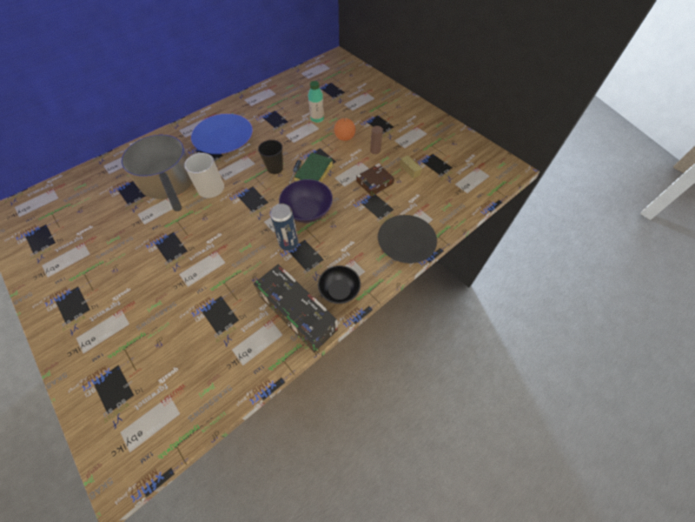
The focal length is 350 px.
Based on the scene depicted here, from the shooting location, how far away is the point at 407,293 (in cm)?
172.4

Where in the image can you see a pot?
(156, 161)

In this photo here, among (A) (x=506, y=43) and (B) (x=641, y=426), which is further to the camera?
(B) (x=641, y=426)

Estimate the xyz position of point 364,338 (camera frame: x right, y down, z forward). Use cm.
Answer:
(7.8, 35.7, 160.4)

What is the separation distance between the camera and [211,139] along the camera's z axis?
1157mm

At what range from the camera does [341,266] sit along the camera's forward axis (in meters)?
0.868

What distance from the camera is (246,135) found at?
115.4cm

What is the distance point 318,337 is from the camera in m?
0.740

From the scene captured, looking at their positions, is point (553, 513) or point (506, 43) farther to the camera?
point (553, 513)

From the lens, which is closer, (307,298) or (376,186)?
(307,298)

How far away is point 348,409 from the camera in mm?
1447

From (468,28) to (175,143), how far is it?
0.917m

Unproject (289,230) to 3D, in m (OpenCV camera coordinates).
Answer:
(-0.142, -0.074, 0.861)

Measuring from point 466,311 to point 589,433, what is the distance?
2.177 feet

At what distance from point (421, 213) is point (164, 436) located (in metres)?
0.813

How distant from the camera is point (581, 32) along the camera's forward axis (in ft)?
2.637

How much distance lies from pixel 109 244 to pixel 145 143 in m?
0.320

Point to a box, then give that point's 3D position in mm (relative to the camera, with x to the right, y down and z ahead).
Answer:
(296, 307), at (-112, 103, 770)

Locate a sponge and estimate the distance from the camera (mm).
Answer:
[314,168], 1055 mm

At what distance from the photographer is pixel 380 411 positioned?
56.82 inches
